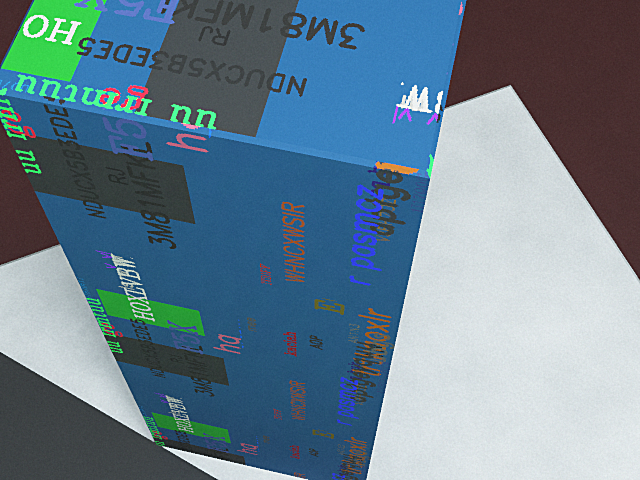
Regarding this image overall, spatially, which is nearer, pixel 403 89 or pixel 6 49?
pixel 403 89

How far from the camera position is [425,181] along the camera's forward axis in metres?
0.148

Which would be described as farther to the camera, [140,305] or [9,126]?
[140,305]

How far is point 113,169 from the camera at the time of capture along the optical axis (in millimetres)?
167

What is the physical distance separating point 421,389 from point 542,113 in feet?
3.584

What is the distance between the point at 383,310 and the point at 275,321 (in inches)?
1.14

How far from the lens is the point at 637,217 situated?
1.285 m

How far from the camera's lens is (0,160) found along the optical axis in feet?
4.323

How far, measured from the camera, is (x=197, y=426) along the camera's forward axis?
0.295 meters

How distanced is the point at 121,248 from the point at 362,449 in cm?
11.5

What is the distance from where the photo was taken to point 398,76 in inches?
6.12

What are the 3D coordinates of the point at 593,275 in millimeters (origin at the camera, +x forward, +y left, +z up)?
(364, -105, -14)

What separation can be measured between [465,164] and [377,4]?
0.756ft

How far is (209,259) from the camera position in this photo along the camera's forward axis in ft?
0.622

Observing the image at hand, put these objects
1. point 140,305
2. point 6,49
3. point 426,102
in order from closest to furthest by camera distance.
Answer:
point 426,102 → point 140,305 → point 6,49

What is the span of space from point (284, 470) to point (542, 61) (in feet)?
3.938

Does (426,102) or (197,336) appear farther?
(197,336)

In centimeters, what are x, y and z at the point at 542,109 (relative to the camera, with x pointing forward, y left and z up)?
(137.1, -32.3, 19.0)

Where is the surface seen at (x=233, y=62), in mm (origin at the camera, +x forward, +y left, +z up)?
(156, 14, 29)

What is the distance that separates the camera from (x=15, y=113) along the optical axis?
15.8 cm

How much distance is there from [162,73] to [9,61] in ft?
0.084

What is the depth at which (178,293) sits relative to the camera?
20.8 cm

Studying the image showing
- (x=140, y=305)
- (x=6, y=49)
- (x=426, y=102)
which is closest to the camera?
(x=426, y=102)
